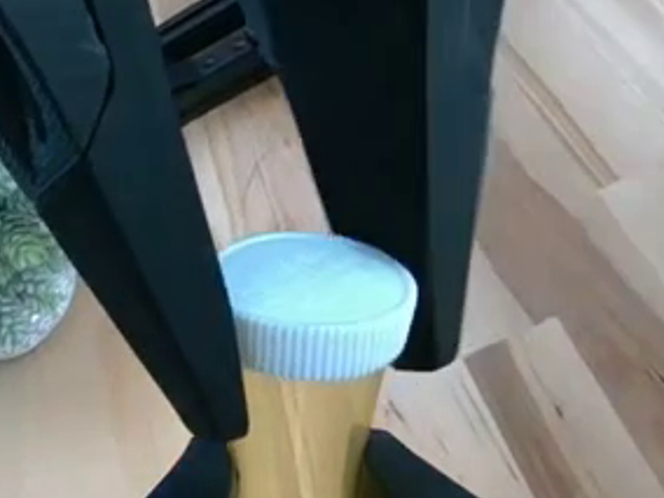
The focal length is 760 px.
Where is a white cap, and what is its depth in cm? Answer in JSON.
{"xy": [319, 288], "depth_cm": 9.1}
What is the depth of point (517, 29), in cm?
40.2
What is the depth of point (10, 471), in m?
0.417
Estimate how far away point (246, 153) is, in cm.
44.2
